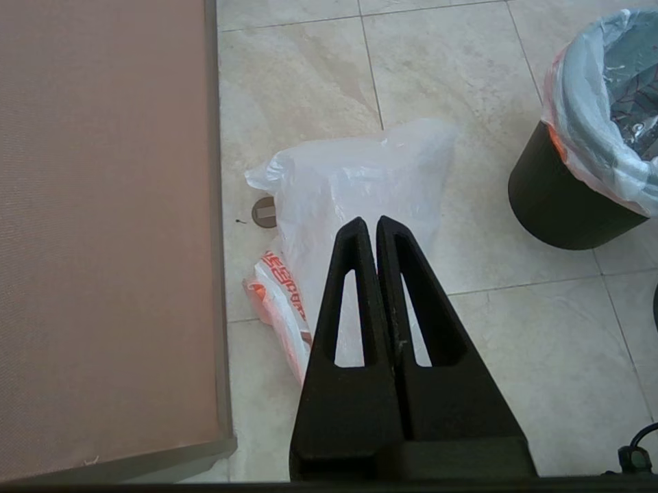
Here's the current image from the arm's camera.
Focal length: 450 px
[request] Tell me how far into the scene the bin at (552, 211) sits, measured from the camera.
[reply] about 26 inches
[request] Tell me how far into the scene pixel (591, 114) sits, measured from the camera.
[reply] about 19 inches
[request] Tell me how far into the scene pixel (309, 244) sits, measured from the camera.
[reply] about 24 inches
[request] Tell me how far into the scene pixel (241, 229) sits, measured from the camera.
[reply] about 30 inches
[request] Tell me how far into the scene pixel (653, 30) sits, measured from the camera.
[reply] about 22 inches
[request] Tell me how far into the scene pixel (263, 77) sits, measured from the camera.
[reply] about 35 inches
